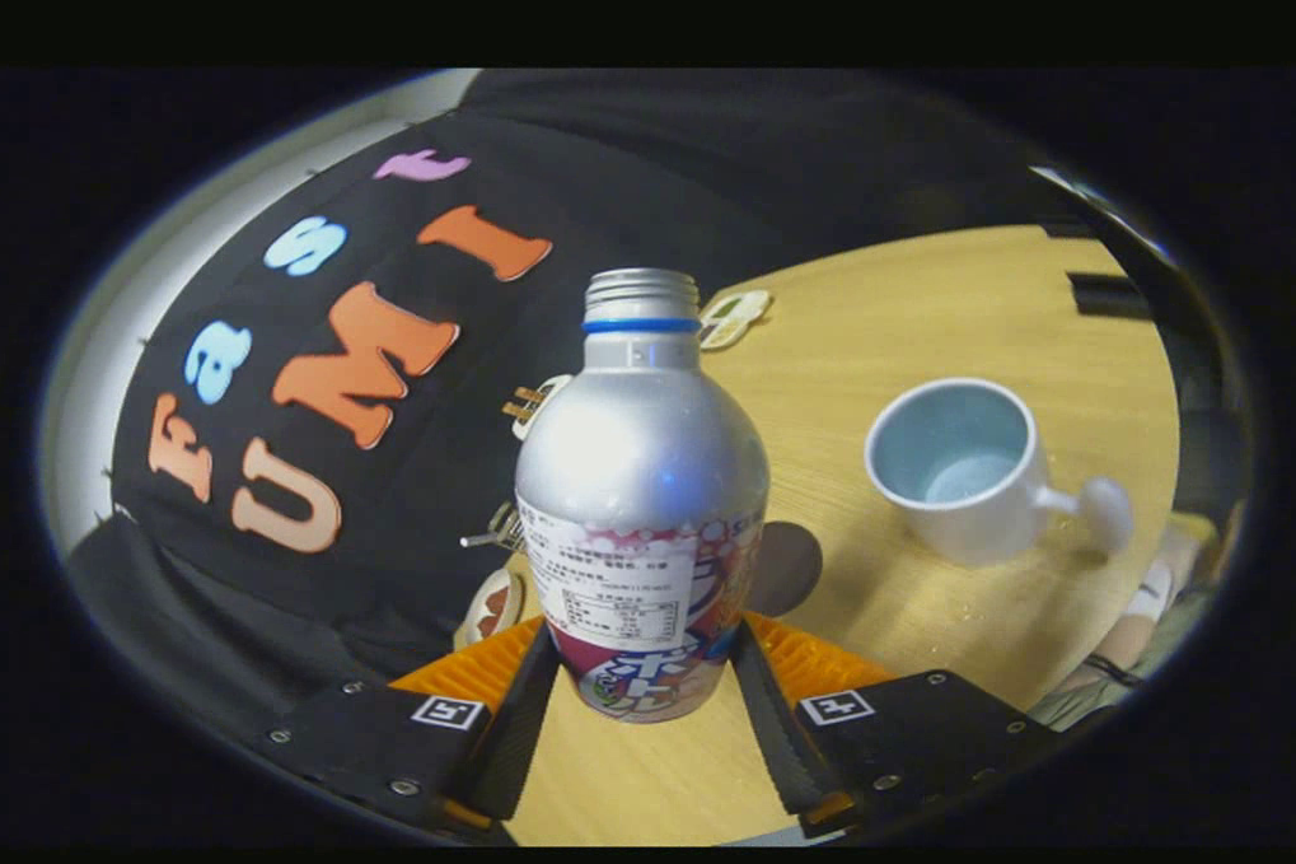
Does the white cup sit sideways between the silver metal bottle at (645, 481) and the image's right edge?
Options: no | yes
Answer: yes
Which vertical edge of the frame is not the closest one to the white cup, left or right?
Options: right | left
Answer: left
